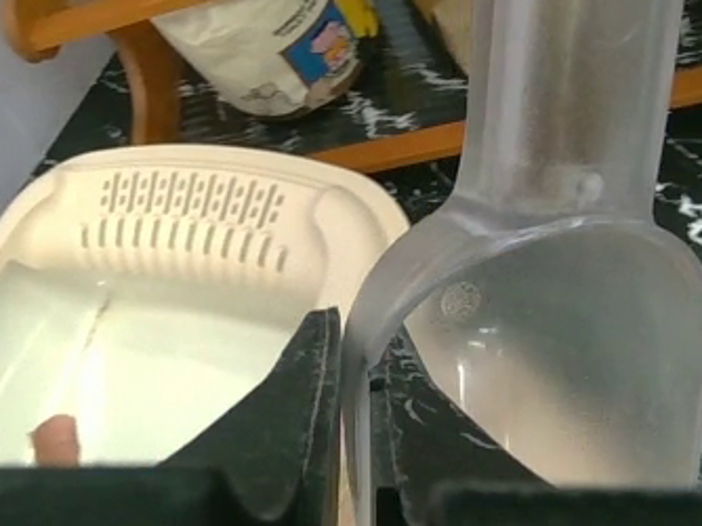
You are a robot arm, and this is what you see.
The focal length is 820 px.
Of the point at (410,247) and the point at (694,95), is the latter farther from the camera?
yes

please estimate depth for the point at (93,434)
52.6 cm

Is the point at (24,167) less than 150 cm away from where the picture was taken?
yes

Out of the point at (530,194) and the point at (106,131), which is closer in?
the point at (530,194)

Straight-line distance, the point at (410,247) to the point at (423,247)?
0.4 cm

How far apart, point to point, are the point at (530,194) and the point at (106,131)?
57.9 cm

